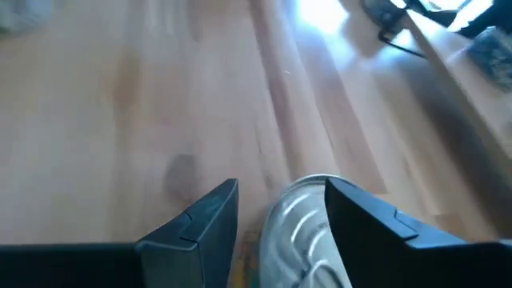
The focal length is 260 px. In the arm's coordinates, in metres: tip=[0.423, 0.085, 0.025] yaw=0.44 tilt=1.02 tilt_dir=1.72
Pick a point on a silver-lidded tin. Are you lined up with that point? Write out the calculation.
Silver-lidded tin: pixel (301, 263)
Going straight down, the gripper lands at: (251, 216)
Error right in the picture: about 0.018 m
Error up in the picture: about -0.024 m
Picture right, in the arm's axes = (cos(yaw), sin(yaw)) = (cos(0.44), sin(0.44)) = (0.905, 0.426)
Picture up, in the arm's axes = (-sin(yaw), cos(yaw)) = (-0.426, 0.905)
Move = error right * picture right + error up * picture up = 0.018 * (0.905, 0.426) + (-0.024) * (-0.426, 0.905) = (0.027, -0.014) m
New position = tip + move = (0.423, 0.085) + (0.027, -0.014) = (0.450, 0.071) m
Distance to move = sqrt(0.027^2 + (-0.014)^2) = 0.030 m
Lined up (within 0.02 m)? 0.030 >= 0.02, so no
